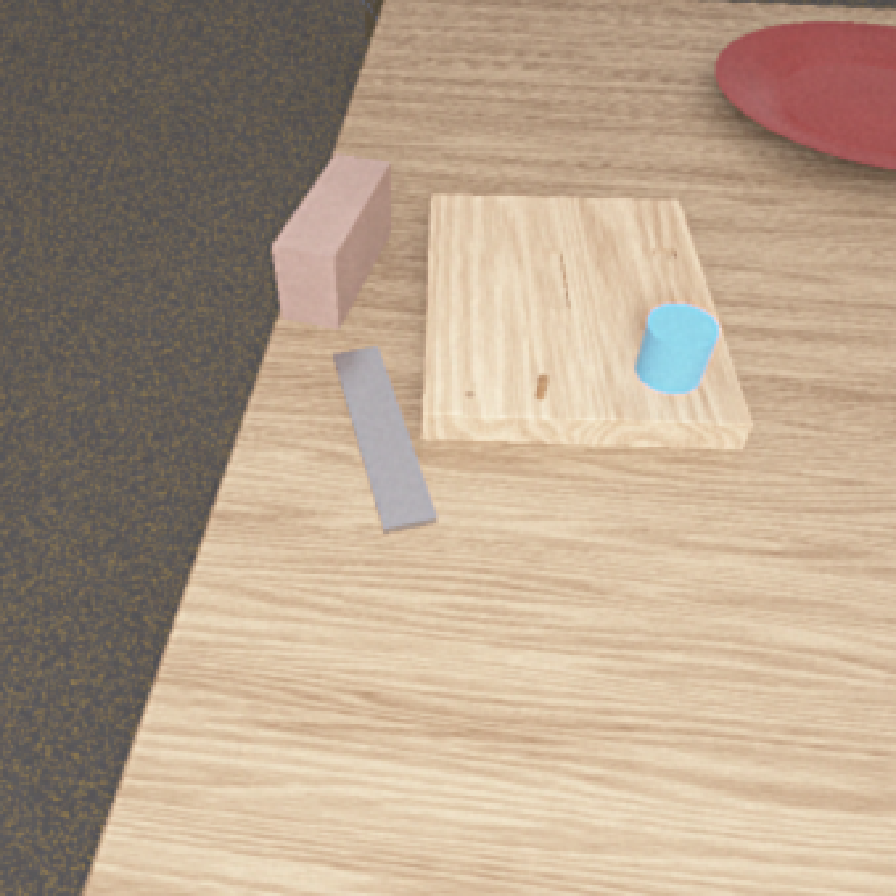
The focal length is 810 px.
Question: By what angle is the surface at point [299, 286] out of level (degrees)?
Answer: ~90 degrees

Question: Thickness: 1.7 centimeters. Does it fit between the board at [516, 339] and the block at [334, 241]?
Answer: yes

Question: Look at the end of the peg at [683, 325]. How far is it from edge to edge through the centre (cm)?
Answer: ~3.3 centimeters

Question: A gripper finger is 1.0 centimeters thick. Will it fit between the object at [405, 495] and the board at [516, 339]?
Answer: no

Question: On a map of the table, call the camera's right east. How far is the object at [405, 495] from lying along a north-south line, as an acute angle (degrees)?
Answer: ~19 degrees

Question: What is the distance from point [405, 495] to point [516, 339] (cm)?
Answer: ~10.9 centimeters

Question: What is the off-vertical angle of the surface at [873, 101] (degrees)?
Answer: ~90 degrees

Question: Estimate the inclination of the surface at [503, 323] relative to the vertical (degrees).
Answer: ~90 degrees

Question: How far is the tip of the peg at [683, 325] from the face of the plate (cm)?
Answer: ~2.9 centimeters

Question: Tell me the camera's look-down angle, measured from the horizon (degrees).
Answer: ~48 degrees

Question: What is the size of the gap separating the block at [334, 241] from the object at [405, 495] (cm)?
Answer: ~2.3 centimeters

